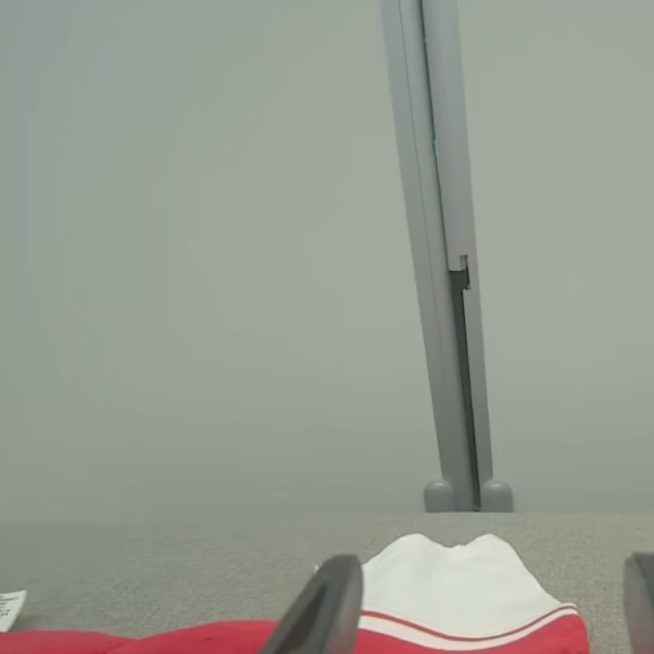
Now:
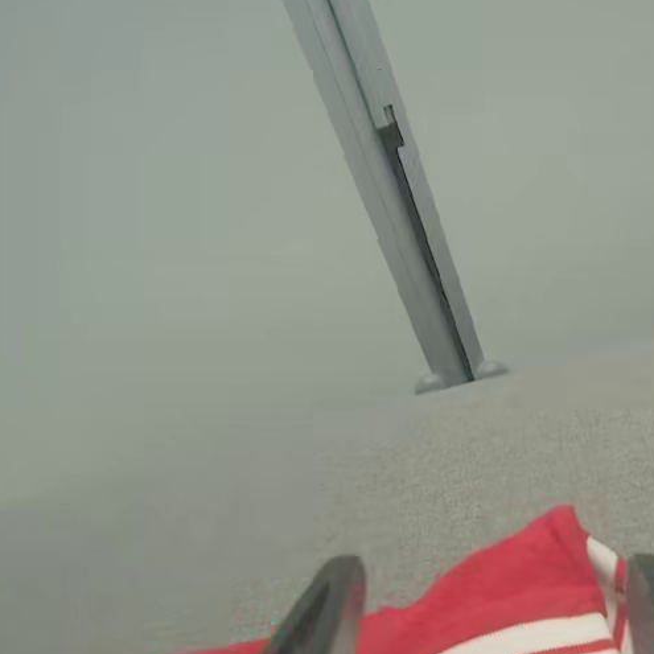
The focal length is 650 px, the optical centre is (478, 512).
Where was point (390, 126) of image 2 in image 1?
[461, 271]
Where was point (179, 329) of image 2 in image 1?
[220, 388]
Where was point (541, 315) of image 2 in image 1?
[552, 453]
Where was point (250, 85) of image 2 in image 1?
[350, 207]
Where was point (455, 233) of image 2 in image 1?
[494, 368]
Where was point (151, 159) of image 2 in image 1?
[243, 242]
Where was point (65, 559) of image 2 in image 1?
[105, 599]
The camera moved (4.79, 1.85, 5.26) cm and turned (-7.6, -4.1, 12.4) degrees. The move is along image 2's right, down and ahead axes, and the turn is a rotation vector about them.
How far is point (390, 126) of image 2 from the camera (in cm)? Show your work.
Match in image 1: (461, 271)
Lens distortion: small
Without the rotation = (461, 271) rotated by (7.6, 4.1, -12.4) degrees = (444, 173)
Shift in x = 444 - 390 = 54 px
Pixels from centre = 444 - 478 = -34 px
Depth = (focal length * move right - pixels from centre * move ahead) / shift = (650 * 4.79 - (-34) * 5.26) / 54 = (3113.5 - (-178.84)) / 54 = 3292.34 / 54 = 61.0 cm
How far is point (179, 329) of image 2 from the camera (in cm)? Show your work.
Match in image 1: (220, 388)
Lens distortion: small
Without the rotation = (220, 388) rotated by (7.6, 4.1, -12.4) degrees = (236, 356)
Shift in x = 236 - 179 = 57 px
Pixels from centre = 236 - 478 = -242 px
Depth = (focal length * move right - pixels from centre * move ahead) / shift = (650 * 4.79 - (-242) * 5.26) / 57 = (3113.5 - (-1272.92)) / 57 = 4386.42 / 57 = 77.0 cm
